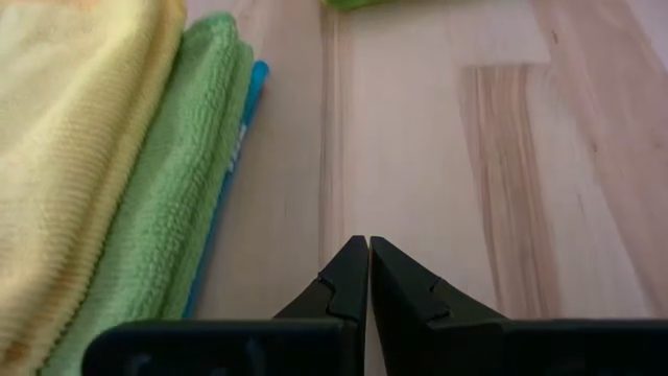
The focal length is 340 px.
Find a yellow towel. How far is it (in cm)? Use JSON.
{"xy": [89, 48], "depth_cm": 9.5}
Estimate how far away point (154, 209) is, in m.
0.081
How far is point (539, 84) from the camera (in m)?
0.138
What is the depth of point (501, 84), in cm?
13.9
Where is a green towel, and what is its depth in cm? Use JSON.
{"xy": [157, 236], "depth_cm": 8.0}
